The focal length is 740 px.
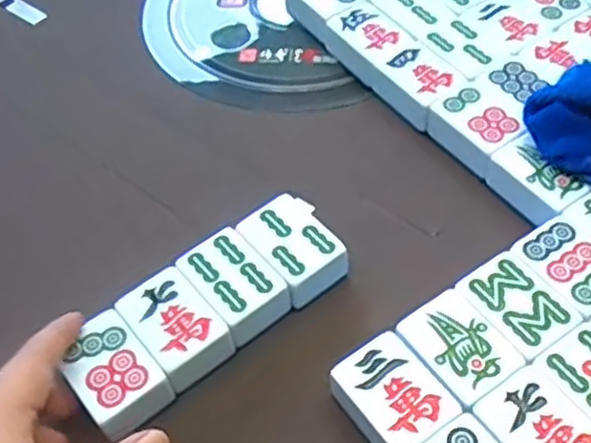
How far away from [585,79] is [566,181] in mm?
56

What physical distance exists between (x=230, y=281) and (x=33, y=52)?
0.286 metres

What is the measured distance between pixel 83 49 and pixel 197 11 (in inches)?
3.61

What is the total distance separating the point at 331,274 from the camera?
38.9cm

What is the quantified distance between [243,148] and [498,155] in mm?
159

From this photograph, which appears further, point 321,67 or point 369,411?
point 321,67

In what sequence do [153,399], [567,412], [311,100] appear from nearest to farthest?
[567,412] → [153,399] → [311,100]

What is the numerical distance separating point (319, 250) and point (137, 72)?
0.232 metres

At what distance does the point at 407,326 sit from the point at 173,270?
4.86 inches

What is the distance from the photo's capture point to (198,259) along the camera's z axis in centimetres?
38.8

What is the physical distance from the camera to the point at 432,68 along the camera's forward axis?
18.33 inches

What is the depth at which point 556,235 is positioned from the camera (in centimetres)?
37.8

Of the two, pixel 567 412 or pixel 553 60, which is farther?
pixel 553 60

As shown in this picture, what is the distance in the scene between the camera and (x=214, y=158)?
47.1 cm

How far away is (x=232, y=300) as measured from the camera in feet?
1.219

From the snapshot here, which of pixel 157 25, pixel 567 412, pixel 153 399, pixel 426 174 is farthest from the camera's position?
pixel 157 25

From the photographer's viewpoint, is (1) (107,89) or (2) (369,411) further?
(1) (107,89)

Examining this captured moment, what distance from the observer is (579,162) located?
395mm

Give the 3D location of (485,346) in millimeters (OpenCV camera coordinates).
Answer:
(89, 58, 344)

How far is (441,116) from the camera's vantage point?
1.443 ft

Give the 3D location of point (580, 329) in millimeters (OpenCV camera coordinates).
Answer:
(134, 51, 345)

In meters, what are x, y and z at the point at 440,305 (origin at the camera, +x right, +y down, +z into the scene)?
(0.071, 0.041, 0.359)

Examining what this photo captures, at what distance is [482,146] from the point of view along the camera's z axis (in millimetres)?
423
